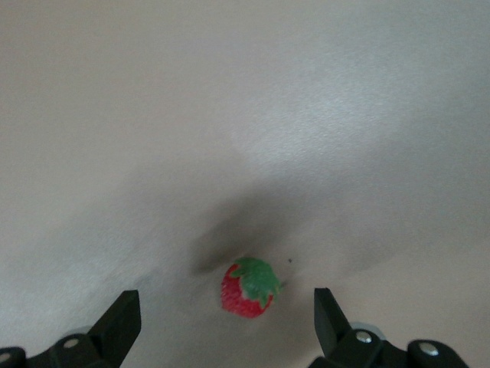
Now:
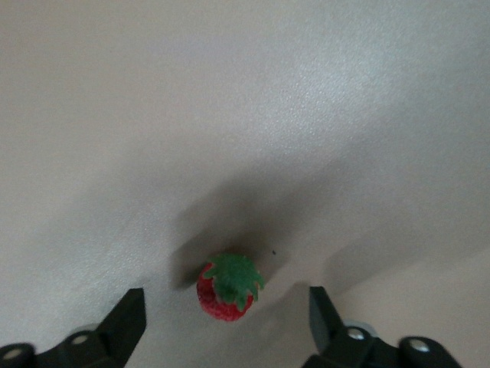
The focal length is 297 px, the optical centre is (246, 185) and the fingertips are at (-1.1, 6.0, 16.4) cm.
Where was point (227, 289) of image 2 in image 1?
[252, 288]
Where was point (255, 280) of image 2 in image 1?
[275, 282]
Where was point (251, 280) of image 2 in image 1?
[272, 281]
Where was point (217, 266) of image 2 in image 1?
[243, 267]
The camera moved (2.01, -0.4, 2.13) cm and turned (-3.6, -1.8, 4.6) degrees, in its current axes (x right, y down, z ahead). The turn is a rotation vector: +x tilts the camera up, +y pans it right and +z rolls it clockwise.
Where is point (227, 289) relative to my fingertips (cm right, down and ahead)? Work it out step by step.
Same point in image 1: (252, 288)
Lens distortion: small
Without the rotation = (252, 288) rotated by (3.6, 1.8, -4.6) degrees = (268, 267)
Shift in x = 268 - 227 = 41 px
Pixels from centre = 268 - 246 = 22 px
Depth = (focal length × move right - pixels from centre × move ahead) / shift = (297 × 2.01 - 22 × 2.13) / 41 = (596.97 - 46.86) / 41 = 550.11 / 41 = 13.4 cm
Right of the camera = (x - centre x) × depth / focal length = (227 - 246) × 13.4 / 297 = -0.9 cm
Down from the camera = (y - centre y) × depth / focal length = (289 - 185) × 13.4 / 297 = 4.7 cm
From the fingertips = (right, down, depth) - fingertips = (-0.9, 4.7, 13.4) - (-1.1, 6.0, 16.4) = (0.2, -1.3, -3.0) cm
Between the fingers? maybe
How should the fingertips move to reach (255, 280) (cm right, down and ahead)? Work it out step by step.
Same point in image 1: (275, 282)
Lens distortion: small
Without the rotation = (275, 282) rotated by (3.6, 1.8, -4.6) degrees = (291, 259)
Shift in x = 291 - 255 = 36 px
Pixels from centre = 291 - 246 = 45 px
Depth = (focal length × move right - pixels from centre × move ahead) / shift = (297 × 2.01 - 45 × 2.13) / 36 = (596.97 - 95.85) / 36 = 501.12 / 36 = 13.9 cm
Right of the camera = (x - centre x) × depth / focal length = (255 - 246) × 13.9 / 297 = 0.4 cm
Down from the camera = (y - centre y) × depth / focal length = (280 - 185) × 13.9 / 297 = 4.4 cm
From the fingertips = (right, down, depth) - fingertips = (0.4, 4.4, 13.9) - (-1.1, 6.0, 16.4) = (1.5, -1.6, -2.5) cm
Between the fingers? maybe
